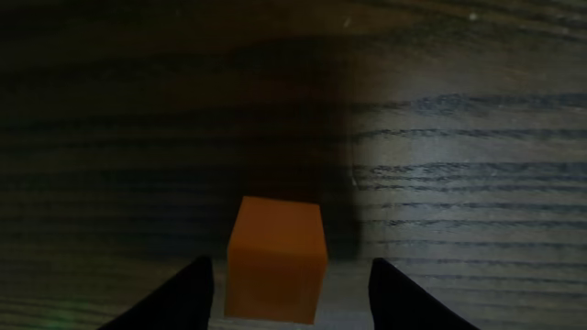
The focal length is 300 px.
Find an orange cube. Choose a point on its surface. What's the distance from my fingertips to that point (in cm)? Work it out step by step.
Where the fingertips would meet: pixel (287, 275), depth ≈ 9.6 cm
Orange cube: pixel (278, 257), depth ≈ 7.6 cm
Ahead = object depth - fingertip depth = 7.6 - 9.6 = -2.0 cm
Right of the fingertips ≈ -0.2 cm
Down from the fingertips ≈ -1.2 cm
Distance = √(ahead² + right² + down²) = √((-2.0)² + (-0.2)² + (-1.2)²) = 2.3 cm
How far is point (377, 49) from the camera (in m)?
0.081
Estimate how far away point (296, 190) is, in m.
0.098
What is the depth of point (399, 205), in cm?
9.9
